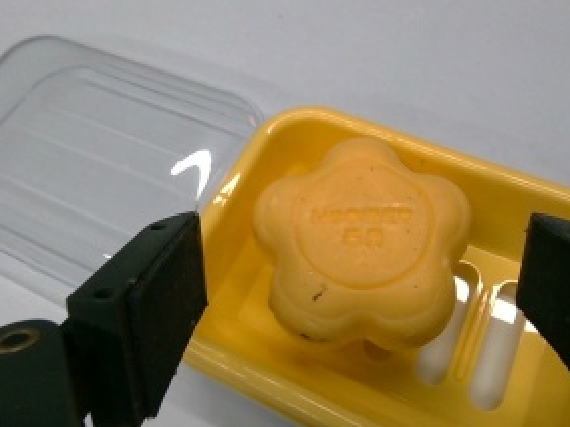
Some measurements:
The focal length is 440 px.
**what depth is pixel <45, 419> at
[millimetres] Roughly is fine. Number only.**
51

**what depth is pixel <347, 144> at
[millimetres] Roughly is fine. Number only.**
136

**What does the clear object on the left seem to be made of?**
Transparent plastic

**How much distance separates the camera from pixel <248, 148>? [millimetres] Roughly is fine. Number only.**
148

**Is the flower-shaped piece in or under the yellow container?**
In

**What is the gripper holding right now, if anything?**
Nothing, its fingers are apart

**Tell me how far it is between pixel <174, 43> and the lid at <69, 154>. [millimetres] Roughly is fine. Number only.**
76

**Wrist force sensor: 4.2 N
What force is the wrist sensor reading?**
The wrist force sensor reads 4.2 N.

